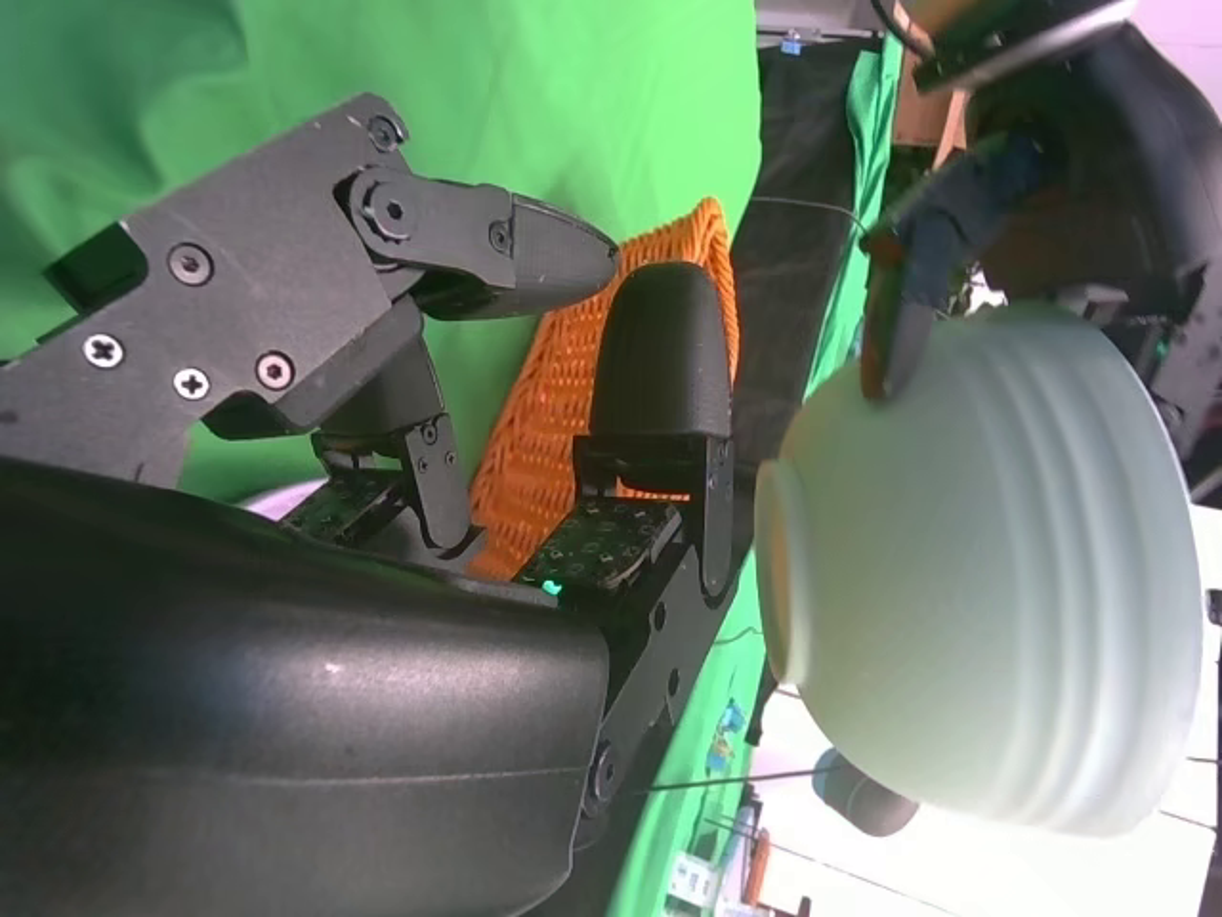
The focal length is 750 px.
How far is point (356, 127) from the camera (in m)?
0.081
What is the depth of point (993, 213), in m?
0.232
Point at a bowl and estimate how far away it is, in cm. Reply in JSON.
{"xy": [974, 575], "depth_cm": 20.6}
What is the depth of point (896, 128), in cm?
218.1
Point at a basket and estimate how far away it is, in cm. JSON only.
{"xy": [575, 383], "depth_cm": 38.1}
